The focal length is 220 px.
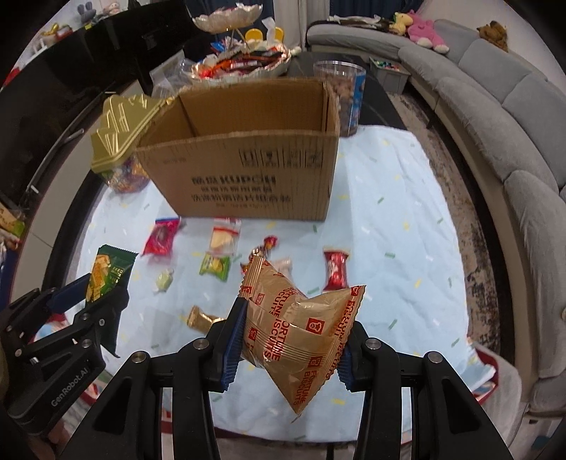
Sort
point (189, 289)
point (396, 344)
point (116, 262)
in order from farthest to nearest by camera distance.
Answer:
point (189, 289)
point (396, 344)
point (116, 262)

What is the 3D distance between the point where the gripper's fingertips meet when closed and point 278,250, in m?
0.168

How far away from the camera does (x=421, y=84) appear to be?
93.1 cm

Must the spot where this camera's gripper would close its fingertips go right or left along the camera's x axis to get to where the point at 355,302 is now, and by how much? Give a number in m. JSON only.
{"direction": "right", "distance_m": 0.027}

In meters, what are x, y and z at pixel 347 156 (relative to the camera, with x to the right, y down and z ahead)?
(0.112, -0.160, 0.366)

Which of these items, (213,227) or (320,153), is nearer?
(320,153)

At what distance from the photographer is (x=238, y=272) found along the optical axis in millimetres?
285

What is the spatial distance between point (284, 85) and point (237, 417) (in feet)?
1.448

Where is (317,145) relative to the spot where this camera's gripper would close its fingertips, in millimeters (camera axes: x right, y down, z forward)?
(27, -126, 55)

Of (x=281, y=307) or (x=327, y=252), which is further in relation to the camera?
(x=327, y=252)

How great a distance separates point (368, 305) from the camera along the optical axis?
0.253 metres

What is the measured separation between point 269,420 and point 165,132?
1.328 ft

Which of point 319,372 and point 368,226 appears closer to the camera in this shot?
point 319,372

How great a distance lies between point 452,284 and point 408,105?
1514mm

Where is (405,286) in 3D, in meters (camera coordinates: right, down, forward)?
(0.159, 0.057, 0.258)

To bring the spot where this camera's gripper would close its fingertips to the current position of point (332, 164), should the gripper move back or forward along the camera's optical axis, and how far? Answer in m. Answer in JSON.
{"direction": "forward", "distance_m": 0.077}

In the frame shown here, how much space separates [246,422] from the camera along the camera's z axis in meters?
0.196

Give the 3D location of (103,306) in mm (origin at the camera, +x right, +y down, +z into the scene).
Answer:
(-126, 44, 107)

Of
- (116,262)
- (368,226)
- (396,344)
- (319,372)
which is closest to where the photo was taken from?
(319,372)

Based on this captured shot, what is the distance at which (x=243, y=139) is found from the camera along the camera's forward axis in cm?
18.4

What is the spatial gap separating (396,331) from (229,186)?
272mm

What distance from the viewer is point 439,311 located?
0.775 feet

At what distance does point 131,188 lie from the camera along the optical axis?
0.360 metres

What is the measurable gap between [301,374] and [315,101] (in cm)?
32.6

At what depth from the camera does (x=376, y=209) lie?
1.027 ft

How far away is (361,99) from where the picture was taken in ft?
1.067

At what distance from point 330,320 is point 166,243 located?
28.9cm
